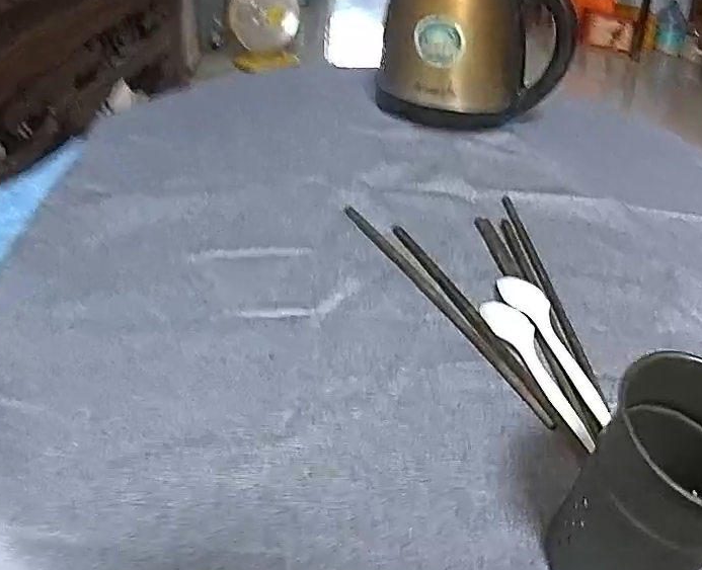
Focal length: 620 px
Q1. Checking: how far is the spot at pixel (277, 563) from the spot at pixel (302, 420)? (Unit: mm)
A1. 81 mm.

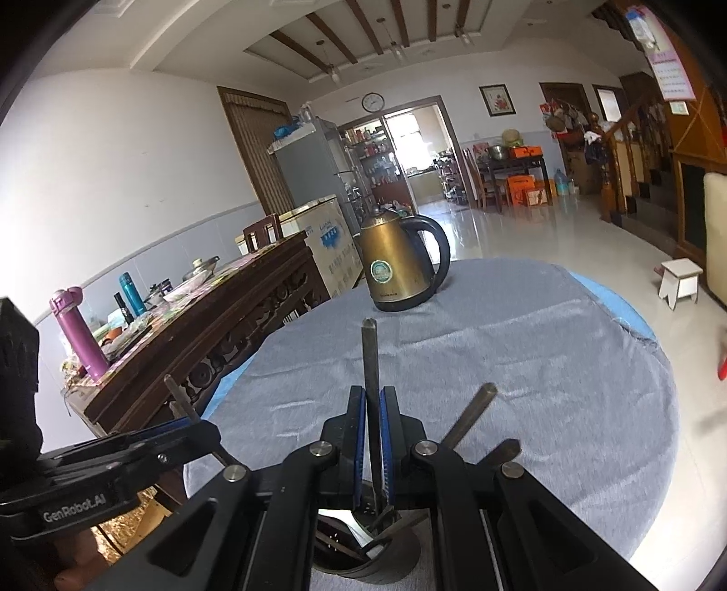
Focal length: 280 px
Q2. Checking: how far is the spot at pixel (221, 398) from the spot at pixel (244, 144)? (Unit: mm)
A2. 2626 mm.

